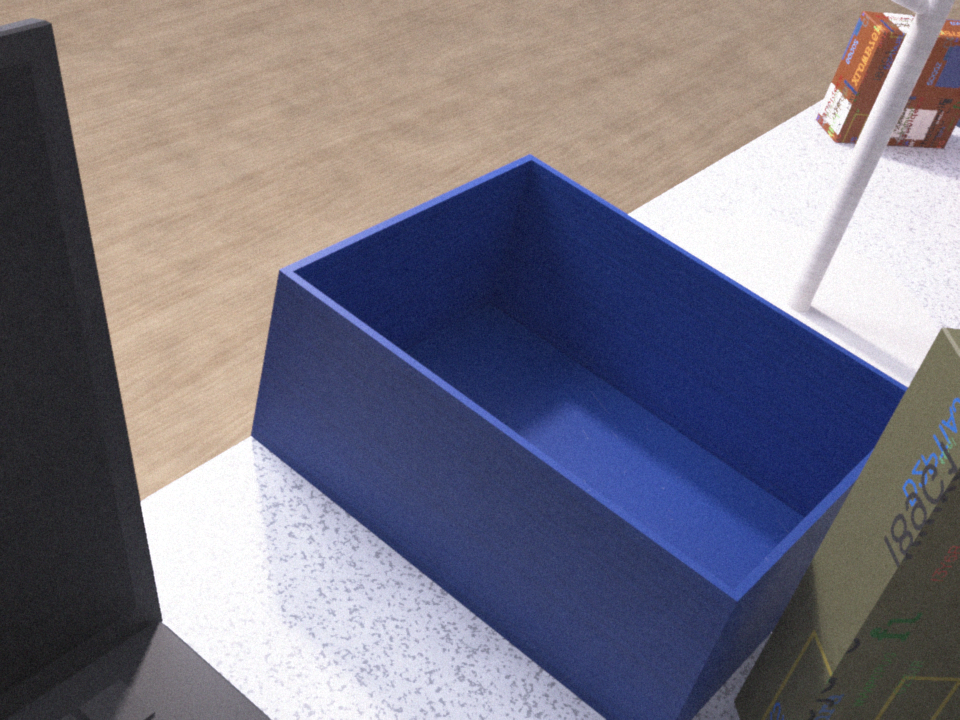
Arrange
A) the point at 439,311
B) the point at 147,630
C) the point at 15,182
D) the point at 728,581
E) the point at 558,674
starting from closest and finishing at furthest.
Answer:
1. the point at 15,182
2. the point at 147,630
3. the point at 558,674
4. the point at 728,581
5. the point at 439,311

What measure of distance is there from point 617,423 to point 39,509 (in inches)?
10.62

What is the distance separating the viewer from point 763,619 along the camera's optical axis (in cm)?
48.4

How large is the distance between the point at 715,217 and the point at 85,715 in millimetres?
434

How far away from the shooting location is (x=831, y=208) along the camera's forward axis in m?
0.640

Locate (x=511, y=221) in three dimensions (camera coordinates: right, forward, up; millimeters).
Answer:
(14, 610, 61)

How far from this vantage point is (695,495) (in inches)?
22.37

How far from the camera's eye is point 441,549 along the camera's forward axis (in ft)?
1.618

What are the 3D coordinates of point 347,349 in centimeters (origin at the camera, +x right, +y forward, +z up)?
(-4.6, 48.3, 0.4)

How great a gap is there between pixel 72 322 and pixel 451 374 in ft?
0.744

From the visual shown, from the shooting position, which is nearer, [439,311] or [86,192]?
[439,311]

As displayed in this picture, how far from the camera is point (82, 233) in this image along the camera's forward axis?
0.387m

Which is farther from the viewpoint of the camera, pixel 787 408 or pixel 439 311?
pixel 439 311

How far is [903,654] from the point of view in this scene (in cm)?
42.5

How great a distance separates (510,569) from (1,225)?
205mm

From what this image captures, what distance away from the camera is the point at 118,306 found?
66.77 inches

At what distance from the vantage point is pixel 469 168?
2.141m
